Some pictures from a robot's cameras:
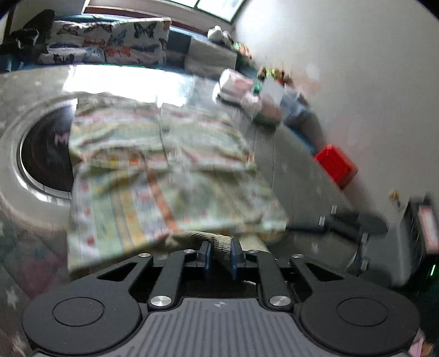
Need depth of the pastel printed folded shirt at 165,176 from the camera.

243 mm

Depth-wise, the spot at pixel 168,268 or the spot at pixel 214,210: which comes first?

the spot at pixel 168,268

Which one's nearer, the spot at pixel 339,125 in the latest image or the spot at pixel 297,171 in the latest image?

the spot at pixel 297,171 in the latest image

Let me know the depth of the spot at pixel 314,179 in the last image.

495 mm

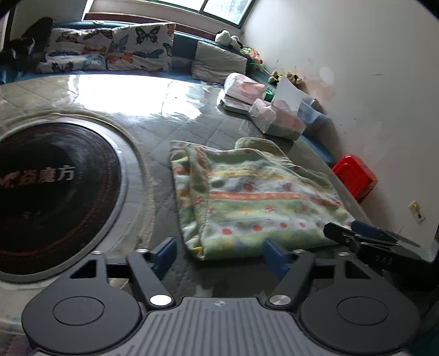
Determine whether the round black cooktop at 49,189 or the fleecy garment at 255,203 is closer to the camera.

the round black cooktop

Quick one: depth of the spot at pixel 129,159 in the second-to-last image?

256 mm

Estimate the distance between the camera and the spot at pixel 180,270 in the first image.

83 mm

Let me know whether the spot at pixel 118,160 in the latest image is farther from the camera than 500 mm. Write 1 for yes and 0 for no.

0

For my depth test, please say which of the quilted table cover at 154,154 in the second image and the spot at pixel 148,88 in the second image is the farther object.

the spot at pixel 148,88 in the second image

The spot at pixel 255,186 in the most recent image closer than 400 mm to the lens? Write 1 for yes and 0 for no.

1

